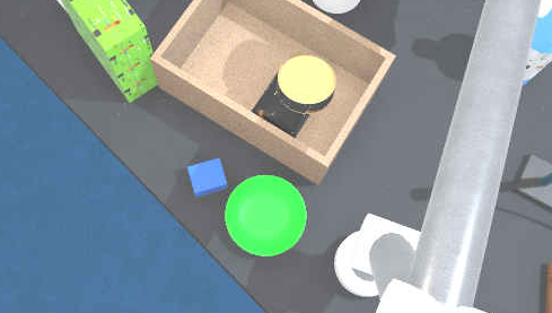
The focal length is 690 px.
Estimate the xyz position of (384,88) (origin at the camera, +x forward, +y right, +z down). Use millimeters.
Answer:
(1123, 178, -111)

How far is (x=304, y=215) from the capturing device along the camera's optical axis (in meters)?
1.04

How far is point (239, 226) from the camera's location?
1047 millimetres

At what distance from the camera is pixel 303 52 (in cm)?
112.9

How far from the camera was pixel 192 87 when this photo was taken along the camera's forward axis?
99.5 centimetres

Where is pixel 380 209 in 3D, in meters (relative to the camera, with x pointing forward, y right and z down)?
(1.072, 0.163, 0.082)

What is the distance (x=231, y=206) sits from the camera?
3.425 ft

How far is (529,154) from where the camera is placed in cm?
109.4

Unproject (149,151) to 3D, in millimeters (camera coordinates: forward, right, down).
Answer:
(1077, -198, -7)

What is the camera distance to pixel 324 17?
1019mm

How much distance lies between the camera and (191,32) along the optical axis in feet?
3.46

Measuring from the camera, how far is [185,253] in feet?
6.28
